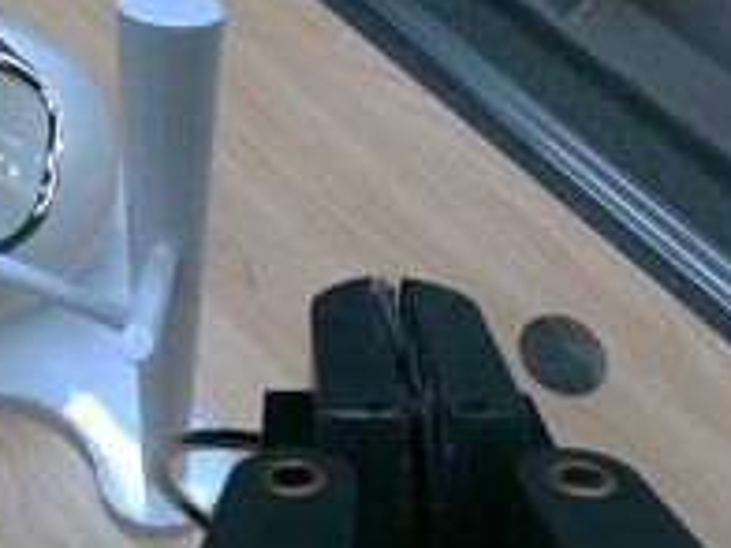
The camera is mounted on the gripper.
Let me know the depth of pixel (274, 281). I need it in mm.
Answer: Roughly 427 millimeters.
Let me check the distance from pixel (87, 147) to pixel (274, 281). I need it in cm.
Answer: Roughly 13.2 centimeters.
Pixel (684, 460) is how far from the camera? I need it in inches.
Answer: Roughly 16.5 inches.
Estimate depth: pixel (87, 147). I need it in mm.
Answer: Roughly 326 millimeters.
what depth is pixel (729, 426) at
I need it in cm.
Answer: Roughly 43.6 centimeters.
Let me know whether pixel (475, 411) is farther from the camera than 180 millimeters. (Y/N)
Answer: N.
